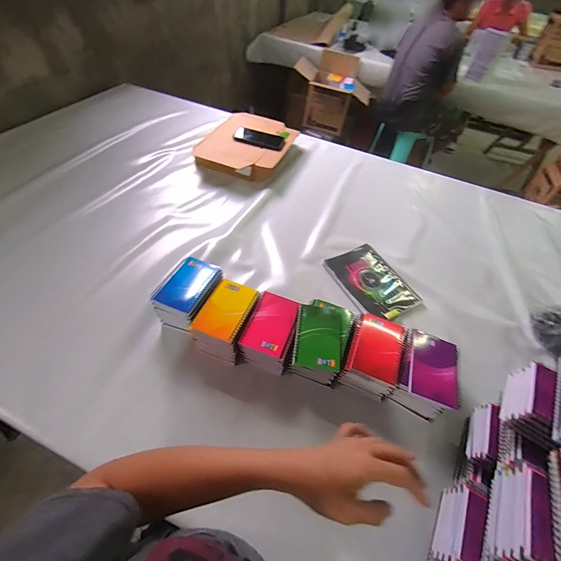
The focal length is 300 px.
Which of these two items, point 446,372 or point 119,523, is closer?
point 119,523

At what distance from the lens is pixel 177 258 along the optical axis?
0.756 m

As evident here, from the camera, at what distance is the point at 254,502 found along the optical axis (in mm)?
452

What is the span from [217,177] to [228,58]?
1.543 meters

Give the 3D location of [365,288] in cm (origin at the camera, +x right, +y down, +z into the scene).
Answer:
(21.2, 2.1, 75.1)

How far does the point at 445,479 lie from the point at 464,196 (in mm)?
878

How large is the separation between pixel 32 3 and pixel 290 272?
1.252 metres

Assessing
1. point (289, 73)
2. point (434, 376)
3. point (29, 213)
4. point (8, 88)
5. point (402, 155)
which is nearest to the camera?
point (434, 376)

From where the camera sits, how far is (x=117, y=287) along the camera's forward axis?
2.288 ft

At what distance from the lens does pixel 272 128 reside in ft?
3.553

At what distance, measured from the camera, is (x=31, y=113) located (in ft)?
3.883

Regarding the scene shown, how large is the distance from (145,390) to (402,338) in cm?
49.1

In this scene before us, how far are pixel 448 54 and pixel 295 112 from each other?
1.187m

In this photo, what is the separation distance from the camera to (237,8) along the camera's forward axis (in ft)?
6.338

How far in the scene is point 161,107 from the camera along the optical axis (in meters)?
1.204

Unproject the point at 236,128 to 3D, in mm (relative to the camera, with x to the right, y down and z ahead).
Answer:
(-154, -535, 1065)

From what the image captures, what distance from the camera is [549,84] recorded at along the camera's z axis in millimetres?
1887

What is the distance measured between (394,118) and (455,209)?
115.9 cm

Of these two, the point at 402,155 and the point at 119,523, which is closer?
the point at 119,523

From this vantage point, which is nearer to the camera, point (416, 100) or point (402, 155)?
point (416, 100)

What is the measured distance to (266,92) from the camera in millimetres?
2322

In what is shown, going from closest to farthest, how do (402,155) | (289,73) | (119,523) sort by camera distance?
(119,523)
(402,155)
(289,73)

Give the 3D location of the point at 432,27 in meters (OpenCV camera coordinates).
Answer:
(0.745, -1.237, 1.483)
